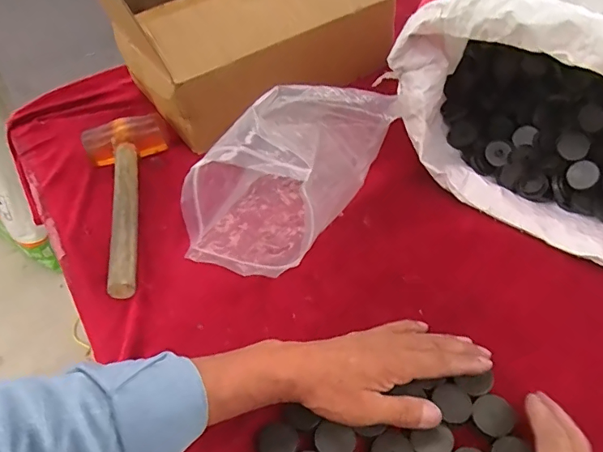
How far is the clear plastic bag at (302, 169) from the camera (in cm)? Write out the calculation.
Edge pixels: (350, 89), (206, 263)
Real size ≈ 25.2 cm
Size in the image = √((350 - 206)² + (263 - 89)²) = 226 px
Focal length ≈ 480 px
Distance from the camera = focal length · real size / size in the image = 480 · 25.2 / 226 = 53.5 cm
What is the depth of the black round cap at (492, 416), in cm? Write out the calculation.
Edge pixels: (472, 416), (517, 416)
Real size ≈ 3.7 cm
Size in the image = 517 - 472 = 45 px
Distance from the camera = focal length · real size / size in the image = 480 · 3.7 / 45 = 39.5 cm
